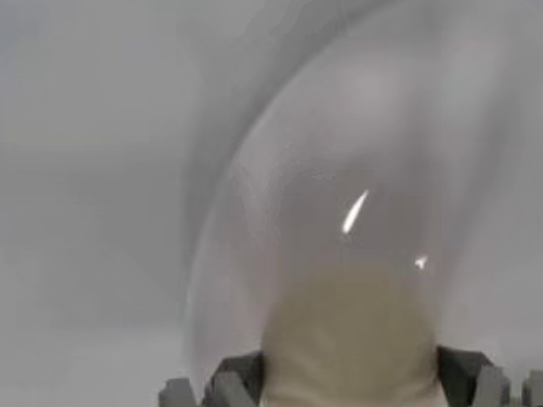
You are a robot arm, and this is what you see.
Query: What's the camera's distance to the spot at pixel (133, 231)?
Result: 26.1 centimeters
Query: What is the direct line distance between the spot at pixel (5, 336) and the spot at pixel (508, 254)?
Result: 23.8 centimeters
Query: how far away is the spot at pixel (133, 259) from the camera in this shot
Result: 26.2 centimeters
Query: distance from camera to the spot at pixel (243, 55)?
Result: 25.5 centimeters
Query: What distance separates the spot at pixel (29, 39) from the spot at pixel (243, 55)?
Result: 9.6 centimeters
Query: Could you estimate how far the spot at pixel (354, 160) is from the camera?
Result: 24.3 centimeters
Query: What is the Euclidean distance between the spot at pixel (133, 231) and the spot at pixel (354, 160)?
Result: 10.7 centimeters
Query: Taking 40 centimeters as the threshold, is the spot at pixel (508, 254) beyond it from the camera? (Y/N)
Result: N
